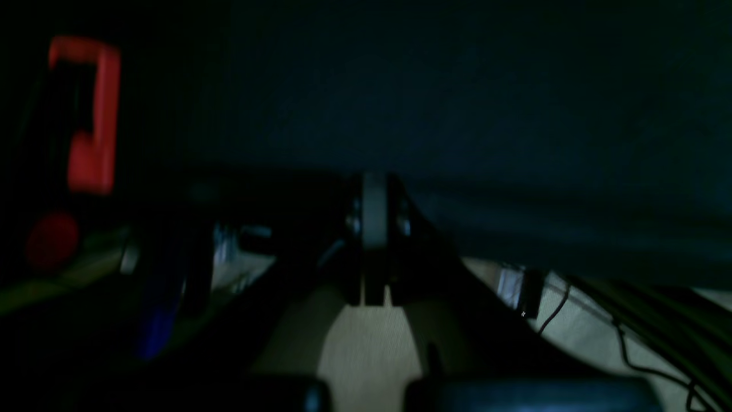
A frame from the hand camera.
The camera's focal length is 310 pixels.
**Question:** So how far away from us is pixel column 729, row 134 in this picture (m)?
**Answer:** Its depth is about 0.108 metres.

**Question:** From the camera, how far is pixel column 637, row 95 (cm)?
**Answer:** 11.0 centimetres.

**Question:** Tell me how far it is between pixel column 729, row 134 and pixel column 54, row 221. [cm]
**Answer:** It comes to 25.0 centimetres.

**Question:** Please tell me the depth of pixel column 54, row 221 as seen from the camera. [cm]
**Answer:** Depth: 11.5 centimetres.

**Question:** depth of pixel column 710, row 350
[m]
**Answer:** I'd estimate 0.252 metres.

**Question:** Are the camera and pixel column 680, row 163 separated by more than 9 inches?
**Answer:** no

